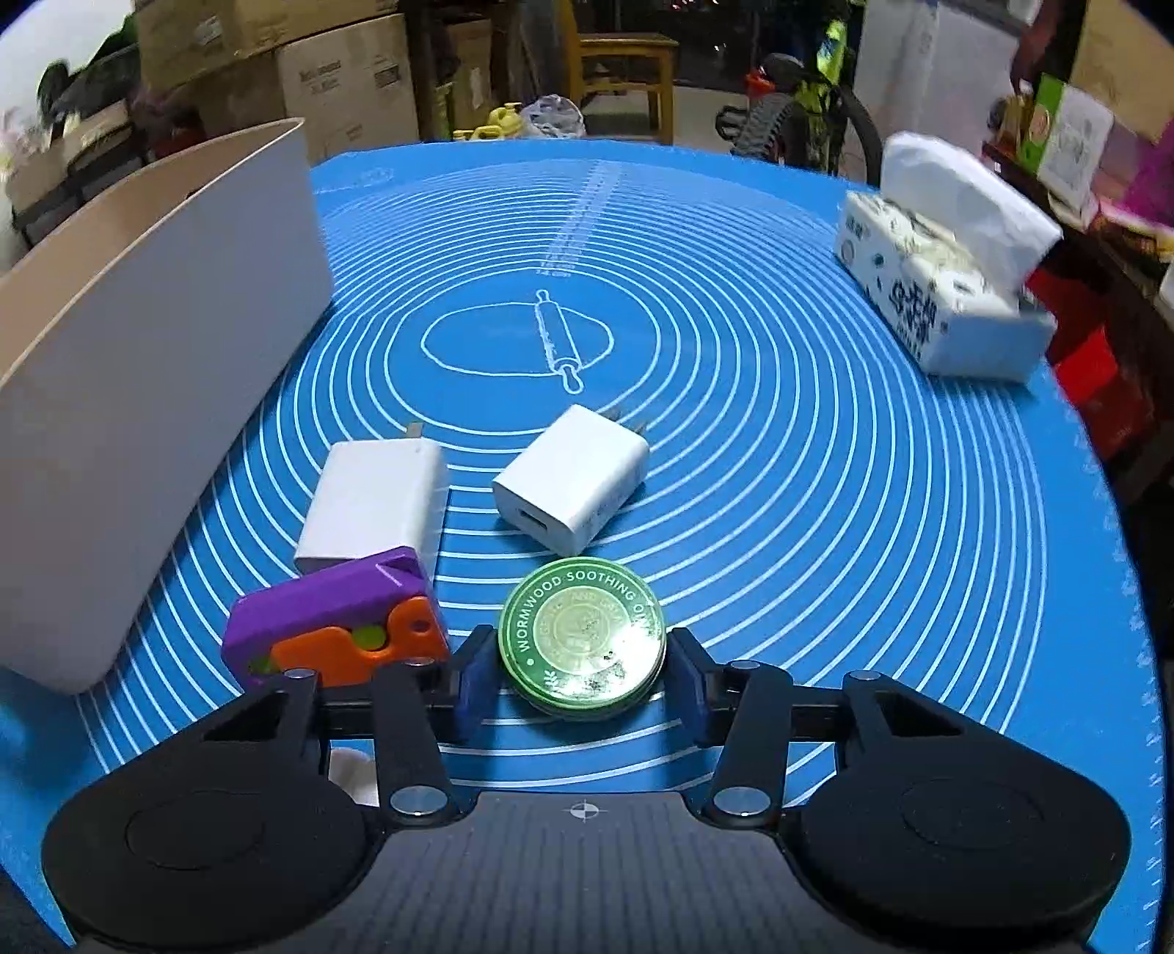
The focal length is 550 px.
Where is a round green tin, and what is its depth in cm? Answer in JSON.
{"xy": [580, 639], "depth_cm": 12.9}
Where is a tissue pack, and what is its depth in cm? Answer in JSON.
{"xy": [947, 294], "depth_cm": 20.7}
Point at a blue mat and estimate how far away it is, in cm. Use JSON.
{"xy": [808, 478], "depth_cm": 20.3}
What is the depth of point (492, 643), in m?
0.130
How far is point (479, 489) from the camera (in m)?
0.202
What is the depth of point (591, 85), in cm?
148.2
